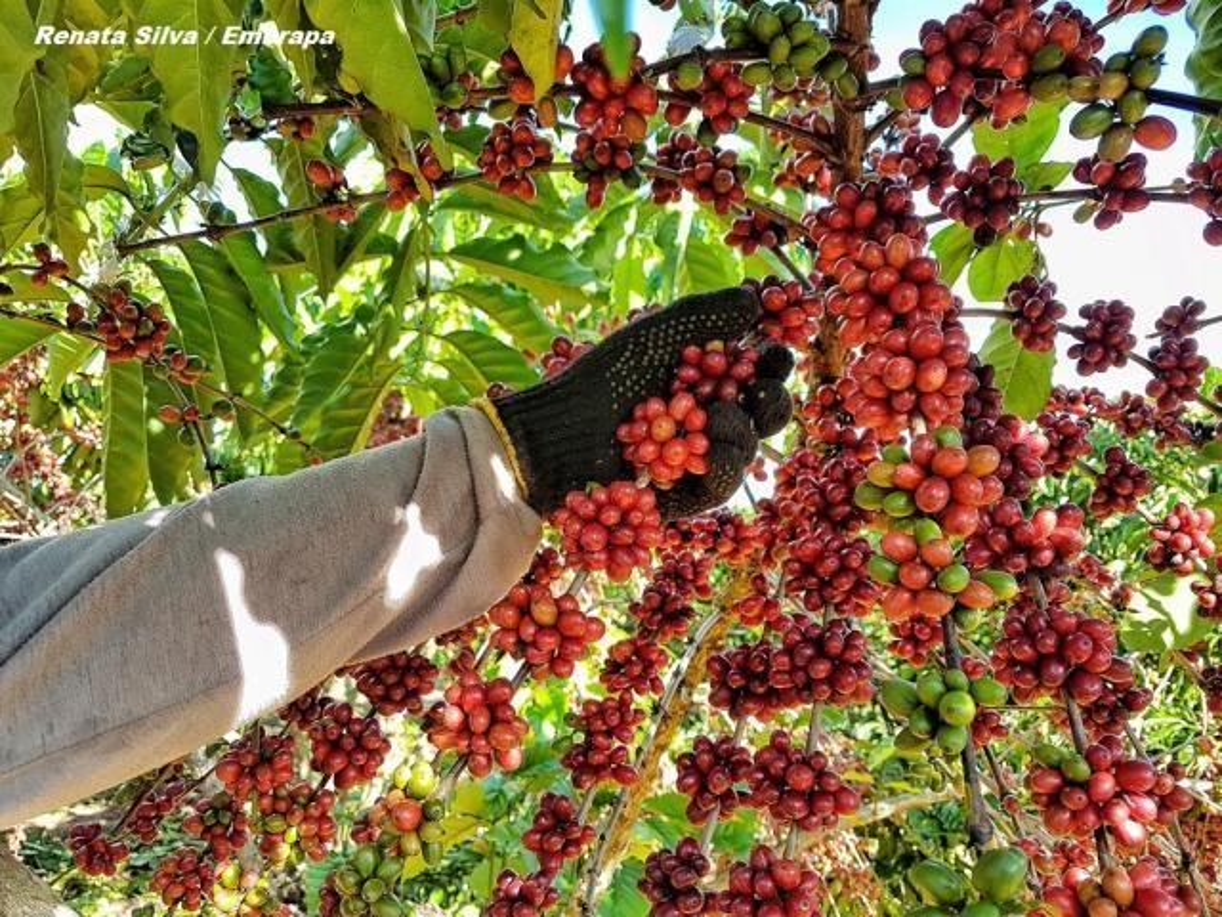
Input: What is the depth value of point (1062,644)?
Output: 51.4 cm
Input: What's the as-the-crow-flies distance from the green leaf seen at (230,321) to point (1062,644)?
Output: 72.6 cm
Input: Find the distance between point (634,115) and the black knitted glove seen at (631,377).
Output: 15.0 cm
